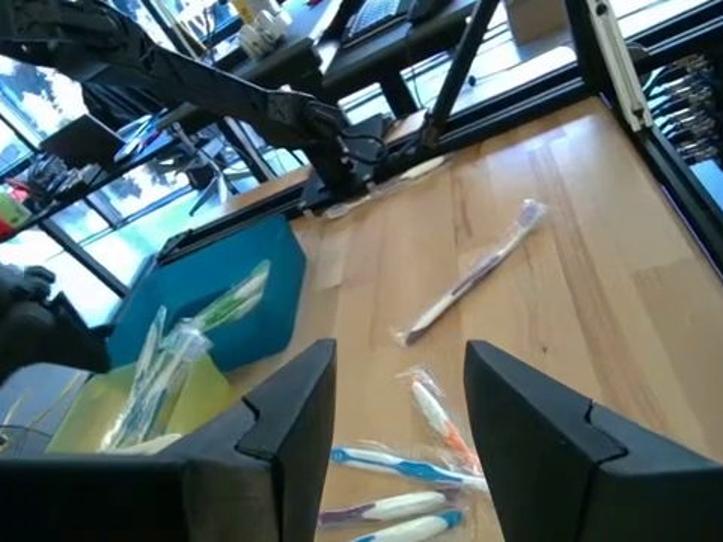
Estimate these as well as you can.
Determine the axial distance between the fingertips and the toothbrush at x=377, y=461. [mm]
203 millimetres.
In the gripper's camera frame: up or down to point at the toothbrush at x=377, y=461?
Down.
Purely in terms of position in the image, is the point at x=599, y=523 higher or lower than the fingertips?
Lower.
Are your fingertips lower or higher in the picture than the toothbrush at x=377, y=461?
Higher.
